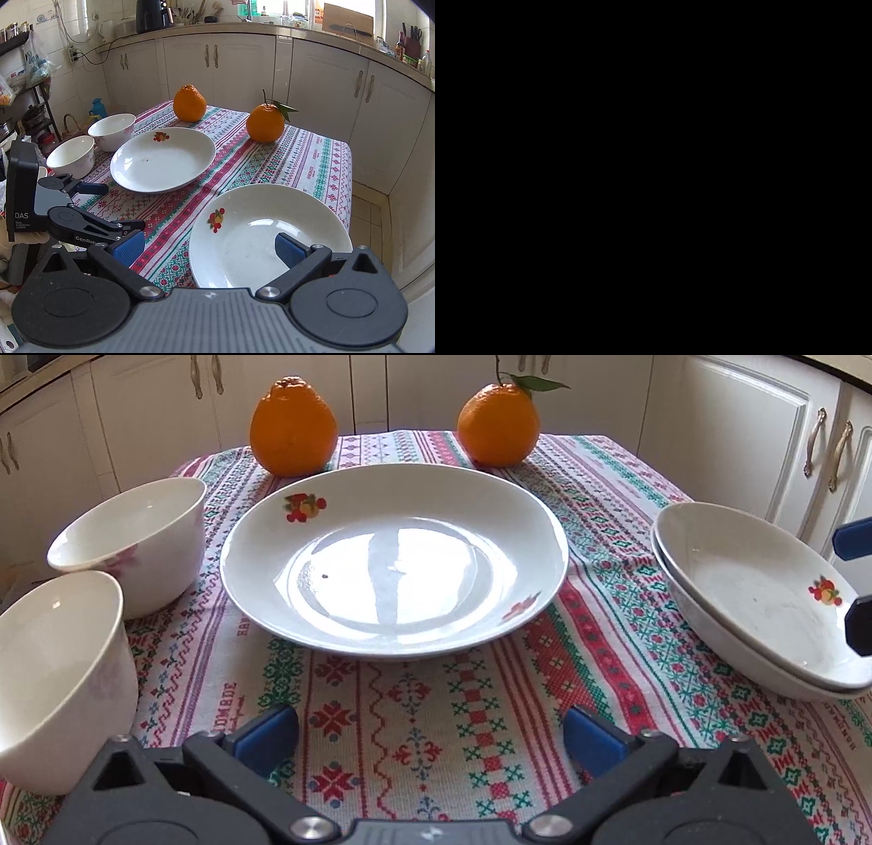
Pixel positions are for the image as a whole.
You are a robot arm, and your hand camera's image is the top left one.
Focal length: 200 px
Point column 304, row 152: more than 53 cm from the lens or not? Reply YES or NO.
NO
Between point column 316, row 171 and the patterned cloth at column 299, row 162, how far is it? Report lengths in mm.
Around 37 mm, point to point.
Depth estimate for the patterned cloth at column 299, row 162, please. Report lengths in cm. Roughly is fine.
Approximately 36 cm.
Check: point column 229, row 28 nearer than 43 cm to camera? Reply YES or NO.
NO
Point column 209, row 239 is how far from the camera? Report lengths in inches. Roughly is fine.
It's 9 in away.
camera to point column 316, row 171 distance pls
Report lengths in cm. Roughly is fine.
34 cm, roughly.
